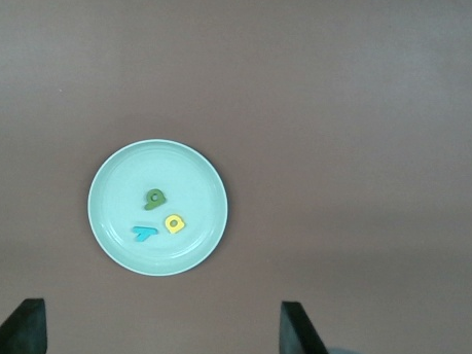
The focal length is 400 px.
please estimate depth for the round pale mint-green plate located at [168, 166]
A) 29.8 cm
B) 15.5 cm
C) 110.8 cm
D) 57.5 cm

D

